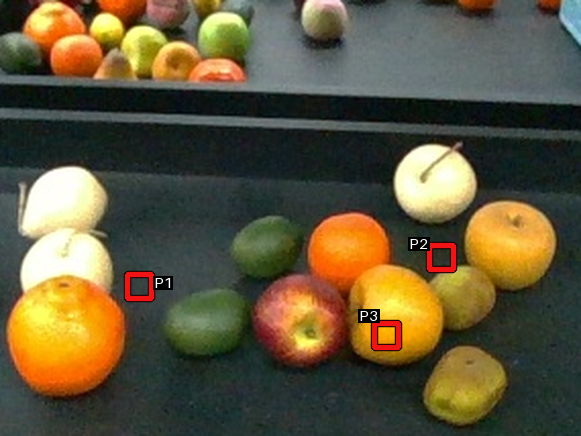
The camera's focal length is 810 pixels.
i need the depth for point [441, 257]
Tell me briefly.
86.2 centimetres.
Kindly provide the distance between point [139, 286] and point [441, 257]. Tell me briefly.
31.5 centimetres or so.
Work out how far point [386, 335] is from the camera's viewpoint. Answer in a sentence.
Point [386, 335] sits about 69.5 centimetres away.
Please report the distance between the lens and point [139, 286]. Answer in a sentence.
The depth is 81.1 centimetres.
